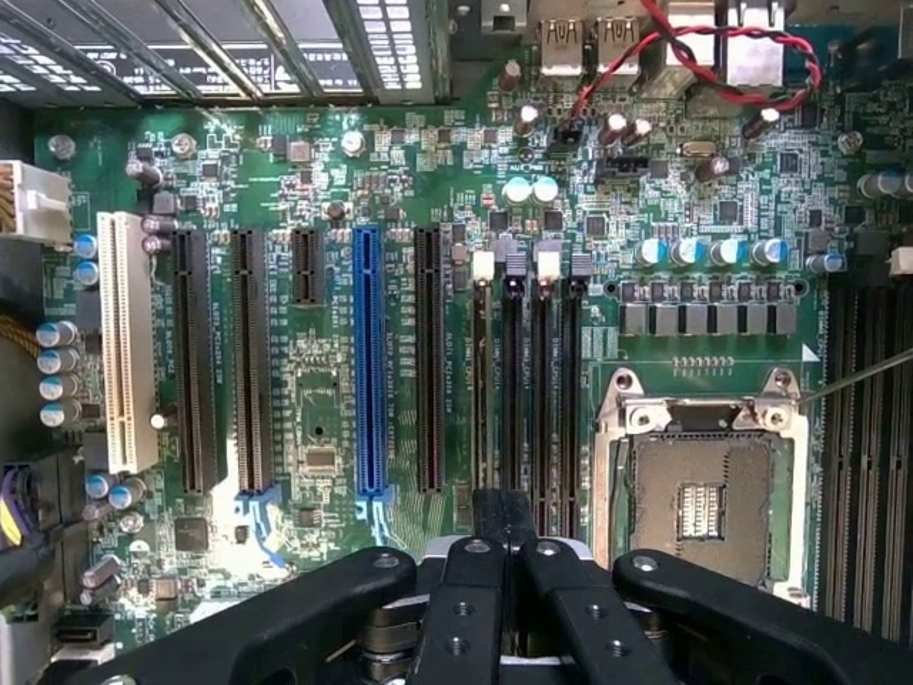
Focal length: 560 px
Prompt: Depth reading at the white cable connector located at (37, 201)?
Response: 6.9 inches

